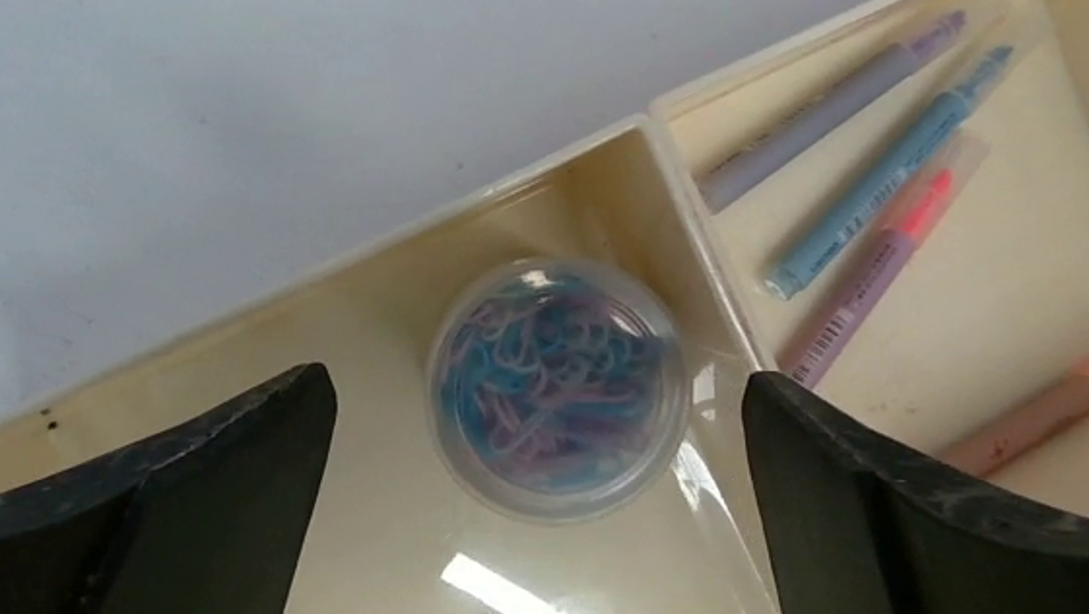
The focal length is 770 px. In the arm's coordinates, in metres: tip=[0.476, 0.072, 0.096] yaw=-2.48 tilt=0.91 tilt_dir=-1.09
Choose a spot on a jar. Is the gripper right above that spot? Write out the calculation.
Jar: pixel (560, 387)
Going straight down, the gripper lands at: (520, 378)
Error right in the picture: about 0.008 m
Error up in the picture: about -0.003 m
Picture right, in the arm's axes = (cos(yaw), sin(yaw)) = (cos(-2.48), sin(-2.48)) = (-0.789, -0.614)
Picture up, in the arm's axes = (-sin(yaw), cos(yaw)) = (0.614, -0.789)
Move = error right * picture right + error up * picture up = 0.008 * (-0.789, -0.614) + (-0.003) * (0.614, -0.789) = (-0.008, -0.003) m
Goal = tip + move = (0.476, 0.072) + (-0.008, -0.003) = (0.468, 0.069) m
Distance to move = sqrt((-0.008)^2 + (-0.003)^2) = 0.009 m
Lined up (within 0.02 m)? 0.009 < 0.02, so yes
